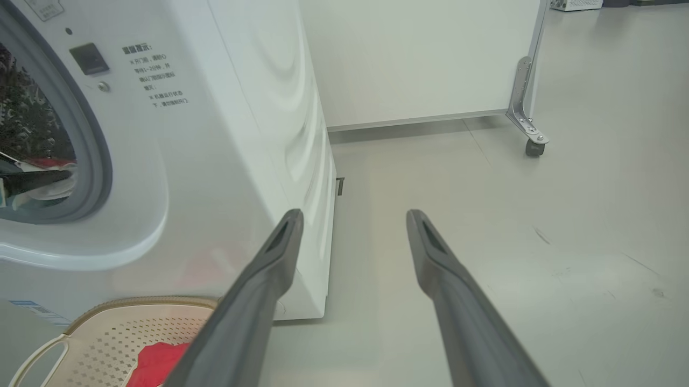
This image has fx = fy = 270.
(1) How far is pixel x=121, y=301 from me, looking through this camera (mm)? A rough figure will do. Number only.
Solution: 408
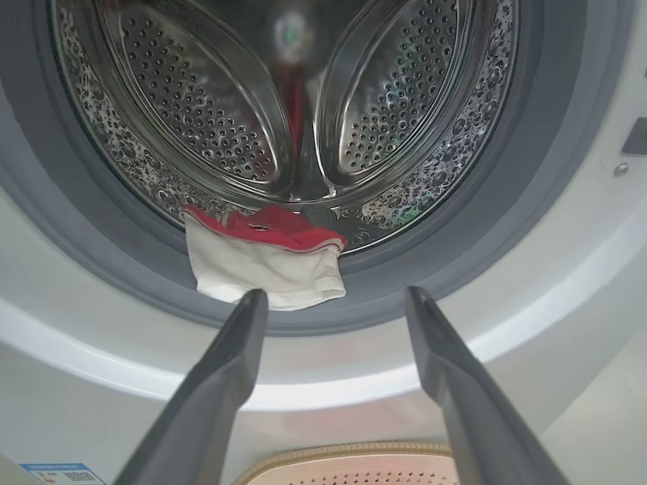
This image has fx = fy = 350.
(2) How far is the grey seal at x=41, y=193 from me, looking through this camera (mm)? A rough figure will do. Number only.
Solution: 180
